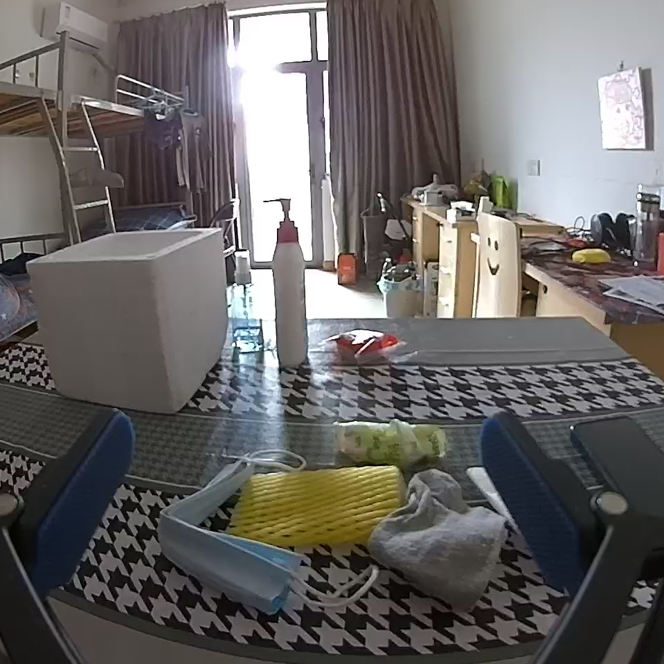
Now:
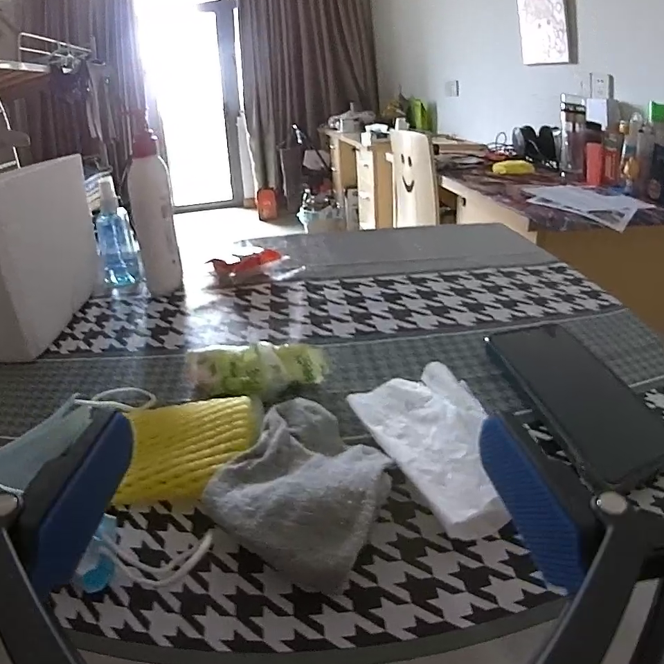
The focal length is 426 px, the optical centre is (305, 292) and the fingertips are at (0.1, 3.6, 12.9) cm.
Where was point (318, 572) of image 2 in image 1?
[463, 593]
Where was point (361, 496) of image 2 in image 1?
[491, 541]
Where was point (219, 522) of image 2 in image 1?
[381, 560]
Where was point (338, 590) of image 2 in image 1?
[468, 609]
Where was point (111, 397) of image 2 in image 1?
[266, 457]
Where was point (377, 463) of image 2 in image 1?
[499, 519]
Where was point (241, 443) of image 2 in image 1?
[395, 502]
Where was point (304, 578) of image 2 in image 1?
[448, 600]
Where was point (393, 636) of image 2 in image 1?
[503, 642]
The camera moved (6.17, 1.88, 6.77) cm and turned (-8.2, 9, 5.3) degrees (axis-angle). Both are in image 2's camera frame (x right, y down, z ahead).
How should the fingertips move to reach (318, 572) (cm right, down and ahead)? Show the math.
Same point in image 1: (463, 593)
Lens distortion: too large to triangulate
Depth by eye ≈ 14.0 cm
Right of the camera ≈ 0.5 cm
Down from the camera ≈ 10.9 cm
From the fingertips = (right, down, depth) - fingertips = (0.5, 10.9, 14.0) - (0.1, 3.6, 12.9) = (0.4, 7.3, 1.1) cm
Between the fingers? no
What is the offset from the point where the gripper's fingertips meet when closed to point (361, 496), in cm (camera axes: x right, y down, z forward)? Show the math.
Same point in image 1: (491, 541)
Lens distortion: too large to triangulate
Depth by eye ≈ 16.1 cm
Right of the camera ≈ 2.3 cm
Down from the camera ≈ 8.4 cm
From the fingertips = (right, down, depth) - fingertips = (2.3, 8.4, 16.1) - (0.1, 3.6, 12.9) = (2.2, 4.8, 3.2) cm
Between the fingers? no
